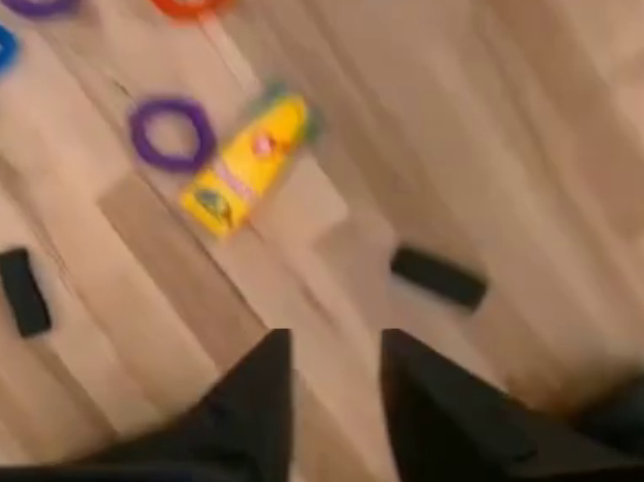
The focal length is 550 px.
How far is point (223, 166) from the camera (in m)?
0.328
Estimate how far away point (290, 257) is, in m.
0.352
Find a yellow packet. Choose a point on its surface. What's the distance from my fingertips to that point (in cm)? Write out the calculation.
Where the fingertips would meet: pixel (347, 348), depth ~ 10.9 cm
Yellow packet: pixel (245, 164), depth ~ 32.7 cm
Forward = object depth - fingertip depth = 32.7 - 10.9 = 21.8 cm
Right of the fingertips ~ -4.0 cm
Down from the fingertips ~ -7.3 cm
Total distance = sqrt(forward**2 + right**2 + down**2) = sqrt(21.8**2 + (-4.0)**2 + (-7.3)**2) = 23.3 cm
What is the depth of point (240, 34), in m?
0.327
